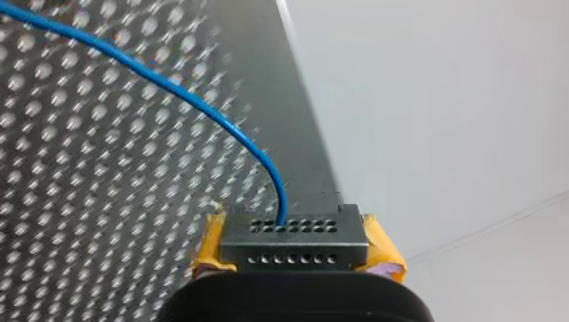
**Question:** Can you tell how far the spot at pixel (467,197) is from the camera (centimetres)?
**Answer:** 40.2 centimetres

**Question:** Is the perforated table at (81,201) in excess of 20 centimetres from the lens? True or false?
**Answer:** true

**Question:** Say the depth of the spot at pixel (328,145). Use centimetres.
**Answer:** 35.0 centimetres

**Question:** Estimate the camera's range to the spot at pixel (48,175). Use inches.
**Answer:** 12.4 inches

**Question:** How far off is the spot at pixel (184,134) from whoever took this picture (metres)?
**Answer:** 0.320 metres

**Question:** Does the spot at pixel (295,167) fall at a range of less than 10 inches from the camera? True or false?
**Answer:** false

